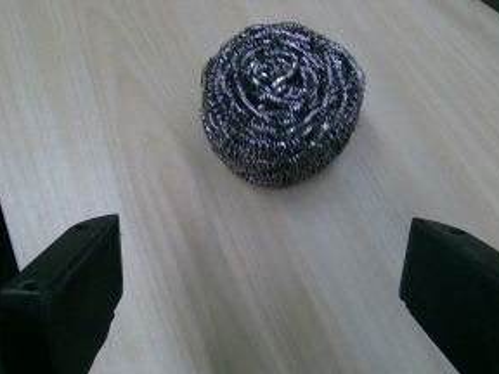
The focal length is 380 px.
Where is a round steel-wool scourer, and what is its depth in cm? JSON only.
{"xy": [283, 77], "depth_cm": 12.9}
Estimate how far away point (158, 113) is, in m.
0.17
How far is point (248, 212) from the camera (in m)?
0.16
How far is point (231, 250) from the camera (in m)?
0.15
